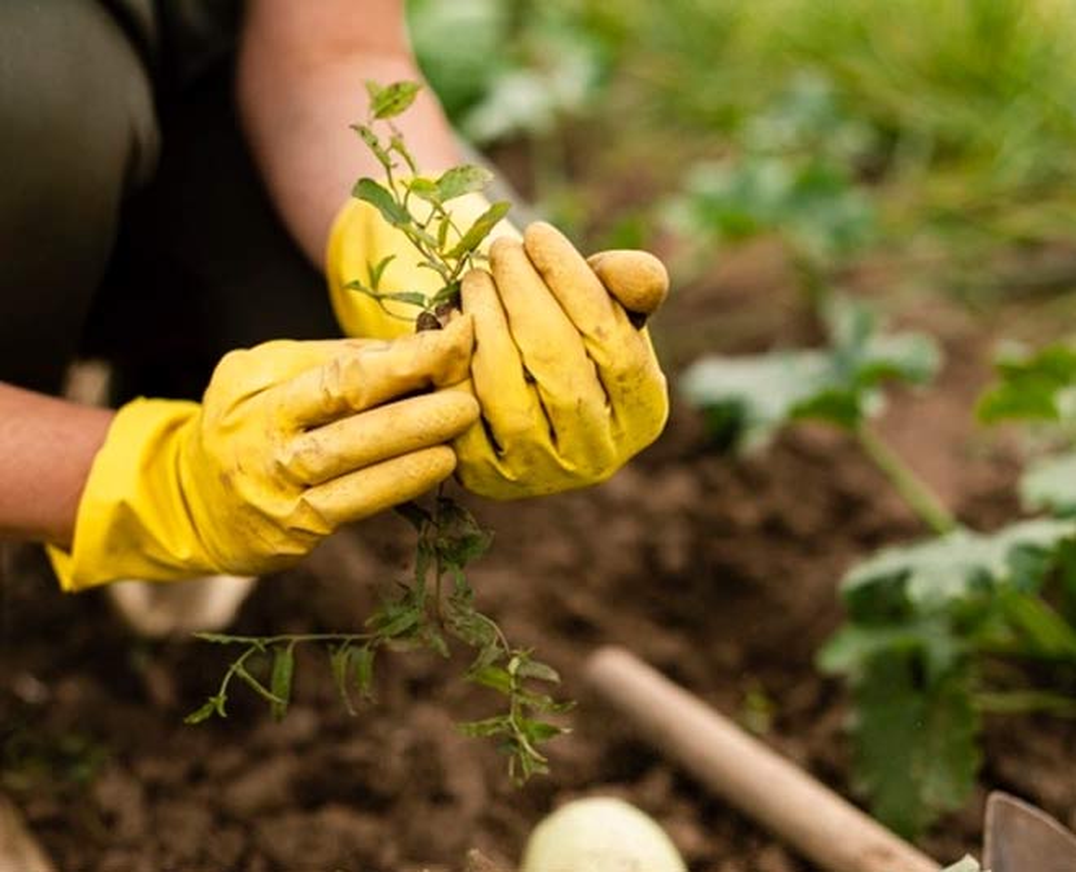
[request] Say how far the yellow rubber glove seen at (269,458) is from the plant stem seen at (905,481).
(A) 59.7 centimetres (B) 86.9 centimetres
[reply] A
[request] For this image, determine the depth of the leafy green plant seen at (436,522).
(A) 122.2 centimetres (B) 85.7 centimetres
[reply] A
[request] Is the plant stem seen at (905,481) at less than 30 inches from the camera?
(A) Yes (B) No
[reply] B
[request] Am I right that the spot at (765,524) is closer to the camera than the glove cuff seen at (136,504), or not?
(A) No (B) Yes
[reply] A
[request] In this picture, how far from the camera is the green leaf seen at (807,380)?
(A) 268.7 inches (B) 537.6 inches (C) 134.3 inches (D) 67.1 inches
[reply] D
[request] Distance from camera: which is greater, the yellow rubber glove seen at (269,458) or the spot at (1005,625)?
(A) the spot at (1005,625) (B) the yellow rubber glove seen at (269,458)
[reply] A
